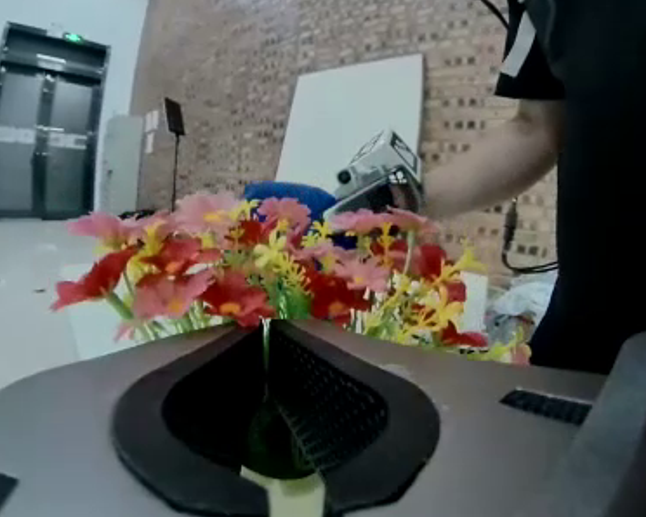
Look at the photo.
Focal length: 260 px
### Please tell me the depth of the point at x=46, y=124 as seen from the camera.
2373 mm

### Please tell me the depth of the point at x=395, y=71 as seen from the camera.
1299 mm

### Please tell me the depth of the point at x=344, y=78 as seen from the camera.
1461 mm

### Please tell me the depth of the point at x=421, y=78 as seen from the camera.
1228 mm

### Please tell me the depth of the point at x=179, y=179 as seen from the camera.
2707 mm

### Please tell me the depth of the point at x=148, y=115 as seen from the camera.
2977 mm

